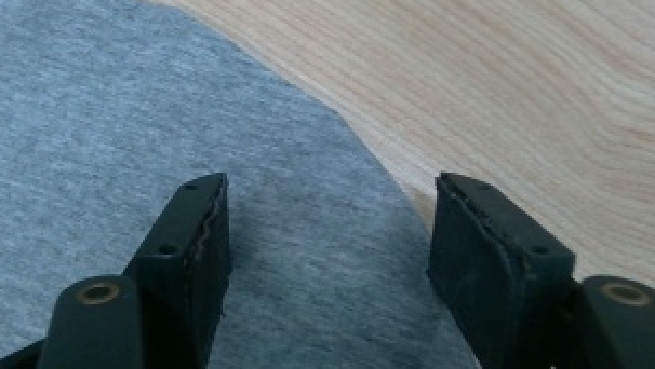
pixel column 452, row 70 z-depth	12.4 centimeters.
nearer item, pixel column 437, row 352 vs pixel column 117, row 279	Pixel column 117, row 279.
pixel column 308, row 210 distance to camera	10.8 centimeters.
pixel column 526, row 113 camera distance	12.3 centimeters.
